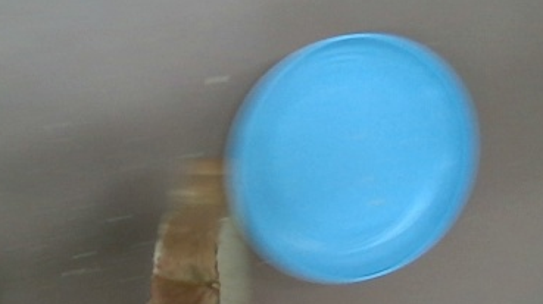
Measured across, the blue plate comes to 20.5 cm.
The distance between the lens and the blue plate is 46.1 cm.
